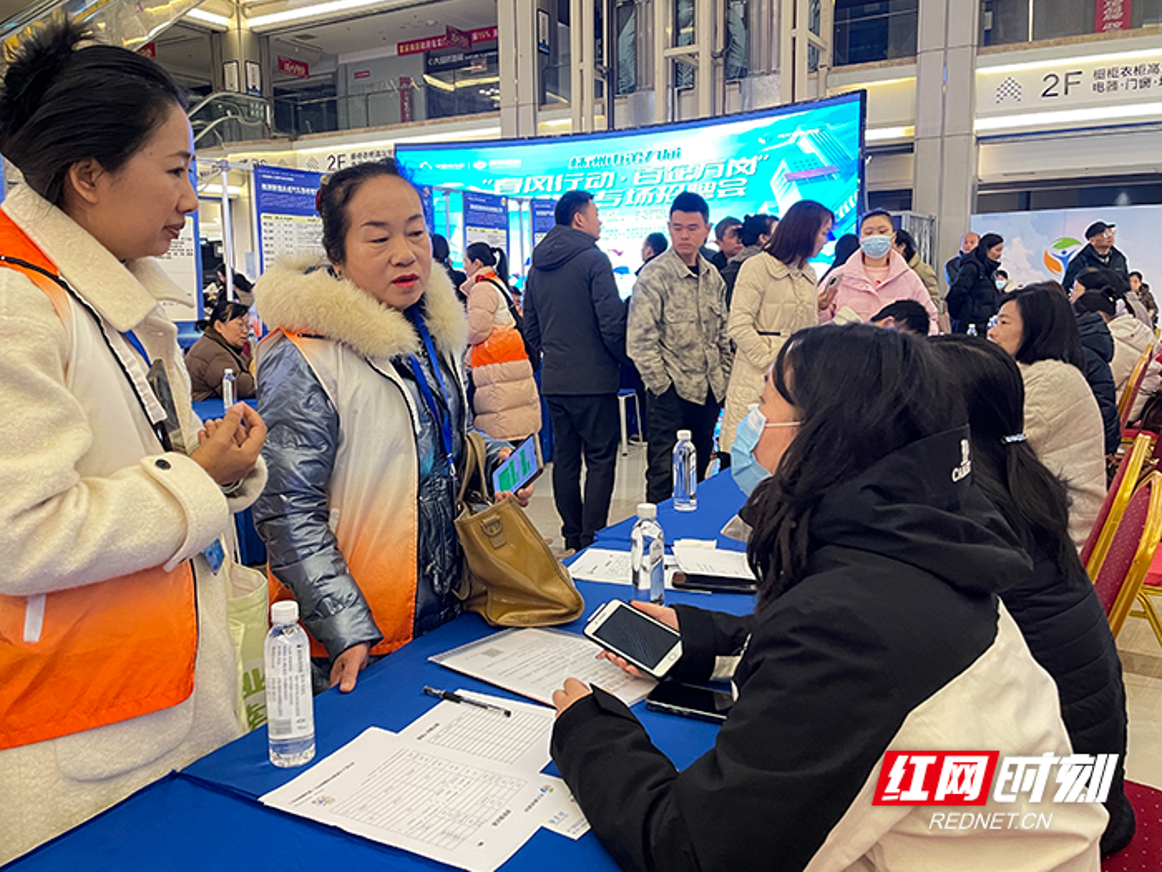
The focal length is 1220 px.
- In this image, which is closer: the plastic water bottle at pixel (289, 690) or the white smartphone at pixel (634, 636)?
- the plastic water bottle
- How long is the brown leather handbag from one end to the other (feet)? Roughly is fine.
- 1 foot
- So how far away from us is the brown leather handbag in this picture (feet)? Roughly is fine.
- 6 feet
